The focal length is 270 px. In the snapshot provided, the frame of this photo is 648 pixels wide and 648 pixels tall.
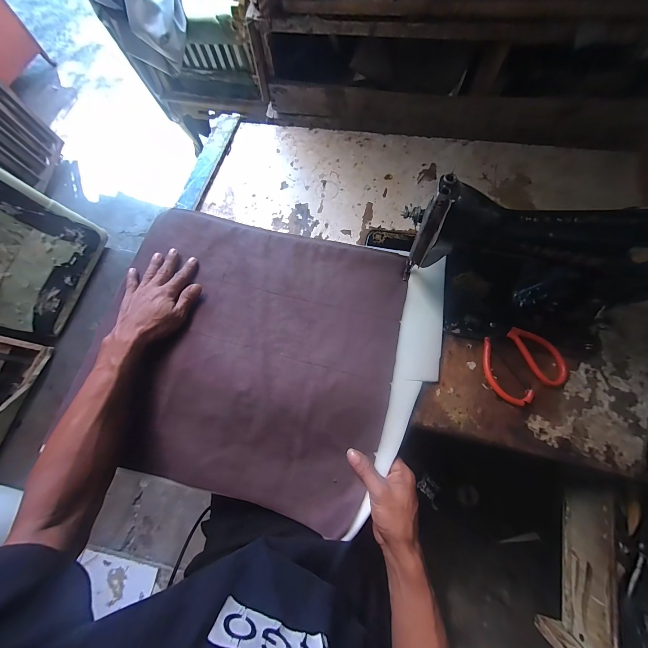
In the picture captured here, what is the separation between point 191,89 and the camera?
1.393 m

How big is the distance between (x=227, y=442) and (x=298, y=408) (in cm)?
12.4

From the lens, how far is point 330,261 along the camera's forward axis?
486mm

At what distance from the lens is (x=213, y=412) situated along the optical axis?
42.2cm

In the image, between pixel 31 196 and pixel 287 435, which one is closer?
pixel 287 435

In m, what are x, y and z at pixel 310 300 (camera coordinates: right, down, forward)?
(-0.023, -0.039, 0.465)

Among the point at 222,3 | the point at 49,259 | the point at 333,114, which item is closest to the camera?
the point at 333,114

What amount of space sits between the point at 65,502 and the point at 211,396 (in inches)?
7.31

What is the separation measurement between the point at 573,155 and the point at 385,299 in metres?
0.468

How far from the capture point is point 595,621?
15.45 inches

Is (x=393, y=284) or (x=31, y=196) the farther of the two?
(x=31, y=196)

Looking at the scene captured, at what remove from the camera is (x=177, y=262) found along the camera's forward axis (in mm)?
498

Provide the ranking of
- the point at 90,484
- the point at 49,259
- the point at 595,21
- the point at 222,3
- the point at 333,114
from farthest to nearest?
the point at 49,259 > the point at 222,3 > the point at 333,114 > the point at 595,21 > the point at 90,484

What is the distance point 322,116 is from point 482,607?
156.1 cm

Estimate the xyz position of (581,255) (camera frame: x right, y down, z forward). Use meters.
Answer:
(0.279, -0.074, 0.298)

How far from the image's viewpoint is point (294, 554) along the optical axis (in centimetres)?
31.5

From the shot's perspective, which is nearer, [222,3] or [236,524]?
[236,524]

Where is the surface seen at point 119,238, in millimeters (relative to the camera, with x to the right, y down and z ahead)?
(-1211, -509, 1627)

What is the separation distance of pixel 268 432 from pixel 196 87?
175.6 cm

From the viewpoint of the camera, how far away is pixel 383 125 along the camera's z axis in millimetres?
679

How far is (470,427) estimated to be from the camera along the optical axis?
0.393m

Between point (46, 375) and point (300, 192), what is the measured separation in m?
1.416

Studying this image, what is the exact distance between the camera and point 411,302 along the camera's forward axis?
45.1 cm
